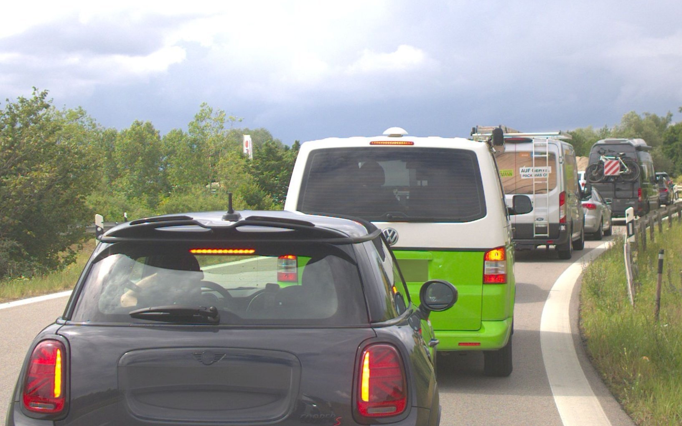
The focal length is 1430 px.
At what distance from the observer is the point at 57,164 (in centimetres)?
3420

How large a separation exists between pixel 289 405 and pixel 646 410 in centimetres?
544

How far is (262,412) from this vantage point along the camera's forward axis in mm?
5301

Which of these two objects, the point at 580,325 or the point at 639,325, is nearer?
the point at 639,325

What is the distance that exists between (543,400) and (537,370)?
6.15 feet

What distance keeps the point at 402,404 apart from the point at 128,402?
1012 millimetres

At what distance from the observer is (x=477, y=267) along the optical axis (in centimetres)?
1076

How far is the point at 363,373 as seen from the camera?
207 inches

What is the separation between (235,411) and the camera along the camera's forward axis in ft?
17.2

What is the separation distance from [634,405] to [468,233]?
173 centimetres

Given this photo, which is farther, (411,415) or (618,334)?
(618,334)

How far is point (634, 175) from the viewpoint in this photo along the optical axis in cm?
4684

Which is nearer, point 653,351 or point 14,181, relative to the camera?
point 653,351

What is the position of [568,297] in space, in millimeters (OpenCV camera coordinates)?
(3110, 1155, 19626)

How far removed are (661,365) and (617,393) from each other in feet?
5.22

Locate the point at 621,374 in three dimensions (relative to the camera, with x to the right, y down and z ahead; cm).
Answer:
(235, 134, 1198)

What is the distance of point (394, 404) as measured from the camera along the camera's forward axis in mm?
5275

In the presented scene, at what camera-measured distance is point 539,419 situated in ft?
31.4

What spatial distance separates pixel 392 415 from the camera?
17.7ft

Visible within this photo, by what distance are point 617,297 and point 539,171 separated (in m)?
9.88

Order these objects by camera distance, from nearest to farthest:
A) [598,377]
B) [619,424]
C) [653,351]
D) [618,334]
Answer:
[619,424] < [598,377] < [653,351] < [618,334]

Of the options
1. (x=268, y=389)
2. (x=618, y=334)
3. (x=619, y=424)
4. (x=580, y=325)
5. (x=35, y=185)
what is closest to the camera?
(x=268, y=389)

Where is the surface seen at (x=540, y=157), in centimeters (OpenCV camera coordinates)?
(394, -109, 2827)
